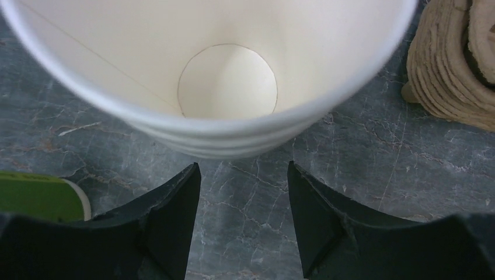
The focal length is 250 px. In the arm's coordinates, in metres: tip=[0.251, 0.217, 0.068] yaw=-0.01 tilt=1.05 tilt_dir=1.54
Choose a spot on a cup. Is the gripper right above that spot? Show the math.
Cup: at (219, 73)
Spot straight below the gripper: (243, 169)
Error right in the image ≈ -0.018 m
Error up in the image ≈ 0.070 m
Image right, in the arm's axes = (cos(yaw), sin(yaw)) = (cos(-0.01), sin(-0.01)) = (1.000, -0.010)
Image up, in the arm's axes = (-sin(yaw), cos(yaw)) = (0.010, 1.000)
Move = error right × image right + error up × image up = -0.018 × (1.000, -0.010) + 0.070 × (0.010, 1.000) = (-0.017, 0.070) m
Target = tip + move = (0.251, 0.217) + (-0.017, 0.070) = (0.234, 0.287) m
Length of the move = √((-0.017)² + 0.070²) = 0.072 m
Lined up (within 0.02 m)? 0.072 ≥ 0.02, so no
